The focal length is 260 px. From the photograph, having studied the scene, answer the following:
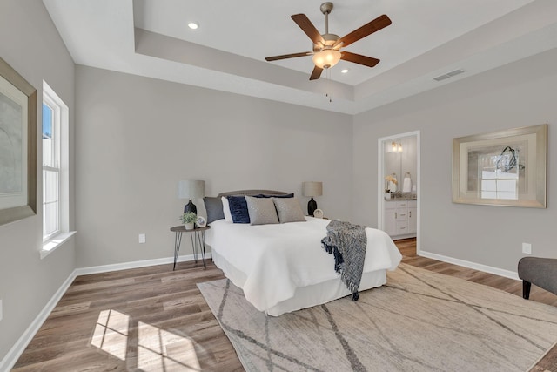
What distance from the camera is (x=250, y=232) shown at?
2969 mm

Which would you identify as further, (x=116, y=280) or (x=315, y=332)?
(x=116, y=280)

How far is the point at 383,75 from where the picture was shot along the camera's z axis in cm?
433

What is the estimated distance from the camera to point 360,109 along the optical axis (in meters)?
5.35

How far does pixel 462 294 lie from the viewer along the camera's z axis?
9.33 feet

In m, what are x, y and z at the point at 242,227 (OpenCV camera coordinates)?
(-0.45, 0.52, 3.27)

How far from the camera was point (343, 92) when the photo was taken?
15.6ft

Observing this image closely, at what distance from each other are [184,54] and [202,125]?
109 cm

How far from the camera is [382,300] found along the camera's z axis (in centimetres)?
271

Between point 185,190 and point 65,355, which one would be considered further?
point 185,190

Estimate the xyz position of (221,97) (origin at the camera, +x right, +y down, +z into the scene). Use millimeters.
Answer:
(-949, -1478, 4355)

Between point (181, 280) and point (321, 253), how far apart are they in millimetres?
1868

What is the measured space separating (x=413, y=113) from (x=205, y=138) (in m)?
3.58

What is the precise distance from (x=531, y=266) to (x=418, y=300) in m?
1.16

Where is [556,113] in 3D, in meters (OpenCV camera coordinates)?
(3.23, -0.84, 3.04)

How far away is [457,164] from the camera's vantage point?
156 inches

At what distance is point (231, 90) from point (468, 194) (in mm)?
3989

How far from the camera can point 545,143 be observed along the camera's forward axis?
10.2ft

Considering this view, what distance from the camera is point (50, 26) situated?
2.52 m

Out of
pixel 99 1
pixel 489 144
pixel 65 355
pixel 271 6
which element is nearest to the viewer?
pixel 65 355

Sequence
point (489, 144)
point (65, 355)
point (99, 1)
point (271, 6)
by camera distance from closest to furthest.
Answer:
point (65, 355) < point (99, 1) < point (271, 6) < point (489, 144)

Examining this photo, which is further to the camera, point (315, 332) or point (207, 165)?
point (207, 165)

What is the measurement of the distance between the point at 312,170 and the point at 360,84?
180 cm
